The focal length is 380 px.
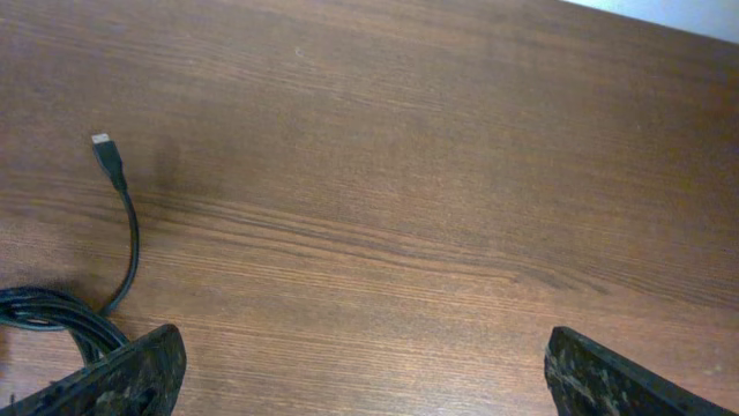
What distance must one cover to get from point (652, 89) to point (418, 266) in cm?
43.4

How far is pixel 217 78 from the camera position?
378 mm

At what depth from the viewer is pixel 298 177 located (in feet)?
1.151

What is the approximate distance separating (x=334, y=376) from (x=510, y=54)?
16.88 inches

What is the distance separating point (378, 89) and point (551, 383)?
1.192 ft

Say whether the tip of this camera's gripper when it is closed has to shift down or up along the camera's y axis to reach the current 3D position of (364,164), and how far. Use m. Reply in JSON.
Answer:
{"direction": "up", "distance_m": 0.077}

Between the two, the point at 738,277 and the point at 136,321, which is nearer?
the point at 136,321

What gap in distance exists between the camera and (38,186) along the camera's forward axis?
0.303 metres

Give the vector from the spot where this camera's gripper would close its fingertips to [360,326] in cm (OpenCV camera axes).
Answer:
(-0.4, 6.3, 21.4)

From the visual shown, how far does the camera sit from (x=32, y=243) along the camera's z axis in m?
0.286

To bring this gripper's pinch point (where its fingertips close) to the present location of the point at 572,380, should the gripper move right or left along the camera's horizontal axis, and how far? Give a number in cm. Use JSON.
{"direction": "right", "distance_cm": 4.6}

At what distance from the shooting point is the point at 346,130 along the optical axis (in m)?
0.382

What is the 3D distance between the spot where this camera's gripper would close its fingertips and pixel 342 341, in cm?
21.9

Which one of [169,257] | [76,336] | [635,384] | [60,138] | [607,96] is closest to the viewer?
[635,384]

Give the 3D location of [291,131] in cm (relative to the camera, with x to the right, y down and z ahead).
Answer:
(-7.3, -7.5, 36.9)

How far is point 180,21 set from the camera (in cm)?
39.7

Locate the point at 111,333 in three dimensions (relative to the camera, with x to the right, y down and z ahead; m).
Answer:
(-0.173, 0.085, 0.252)

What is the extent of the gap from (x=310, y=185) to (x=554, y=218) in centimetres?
25.3

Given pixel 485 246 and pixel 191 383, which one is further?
pixel 485 246

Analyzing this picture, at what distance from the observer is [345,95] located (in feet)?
1.310

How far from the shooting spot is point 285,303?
304mm

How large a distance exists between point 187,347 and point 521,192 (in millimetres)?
339

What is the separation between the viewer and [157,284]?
0.291 meters

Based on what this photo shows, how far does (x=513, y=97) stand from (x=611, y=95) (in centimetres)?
14.7

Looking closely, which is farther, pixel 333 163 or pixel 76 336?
pixel 333 163

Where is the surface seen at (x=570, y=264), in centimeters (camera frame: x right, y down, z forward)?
(20.3, 5.6, 36.9)

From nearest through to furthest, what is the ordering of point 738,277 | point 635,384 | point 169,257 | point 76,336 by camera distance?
point 635,384
point 76,336
point 169,257
point 738,277
